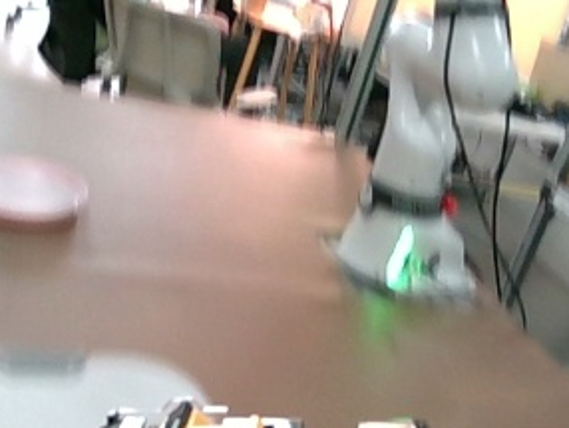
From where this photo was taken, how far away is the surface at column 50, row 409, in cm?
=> The camera is 61.1 centimetres from the surface at column 50, row 409.
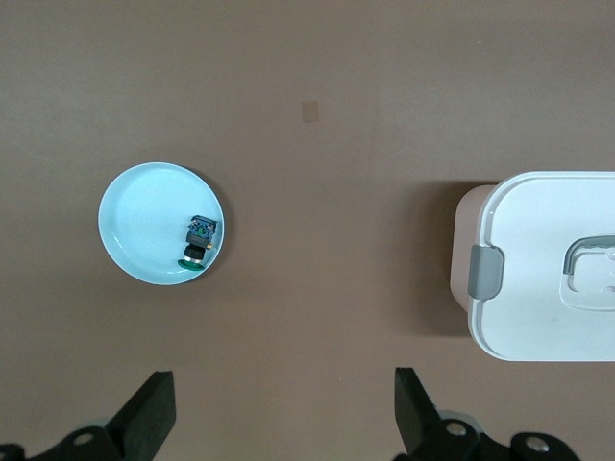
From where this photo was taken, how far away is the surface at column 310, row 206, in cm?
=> The camera is 57.3 centimetres from the surface at column 310, row 206.
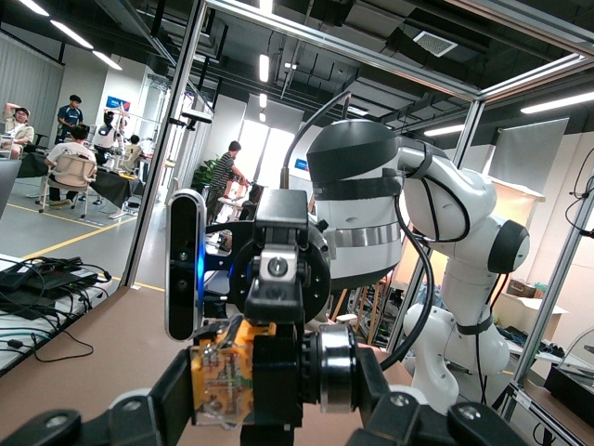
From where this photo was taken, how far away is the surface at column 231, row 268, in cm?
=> The camera is 21.1 centimetres from the surface at column 231, row 268.
